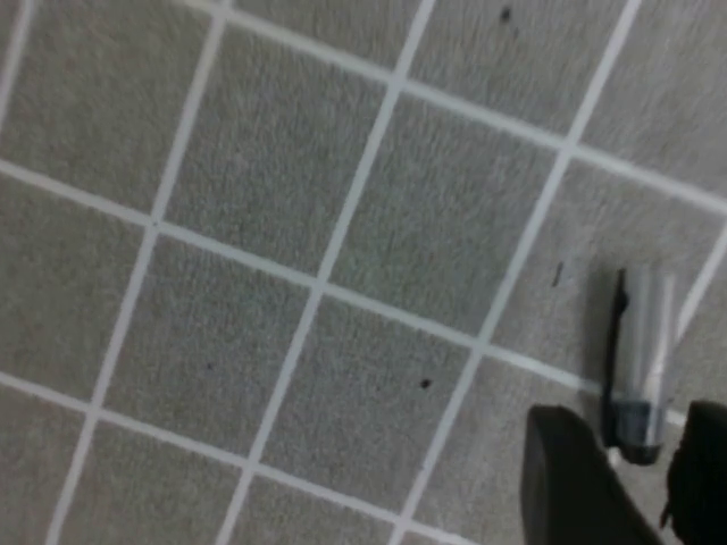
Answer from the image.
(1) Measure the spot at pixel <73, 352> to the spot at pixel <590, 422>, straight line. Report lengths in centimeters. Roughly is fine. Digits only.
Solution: 11
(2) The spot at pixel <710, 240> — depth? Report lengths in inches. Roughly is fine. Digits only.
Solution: 5
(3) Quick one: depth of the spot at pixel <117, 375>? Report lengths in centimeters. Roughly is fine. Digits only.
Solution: 15
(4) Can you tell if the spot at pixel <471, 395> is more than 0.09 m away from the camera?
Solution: Yes
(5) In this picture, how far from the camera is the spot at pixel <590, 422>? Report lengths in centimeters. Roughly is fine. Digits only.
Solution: 15
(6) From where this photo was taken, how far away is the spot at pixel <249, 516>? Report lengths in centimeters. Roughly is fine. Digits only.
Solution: 15
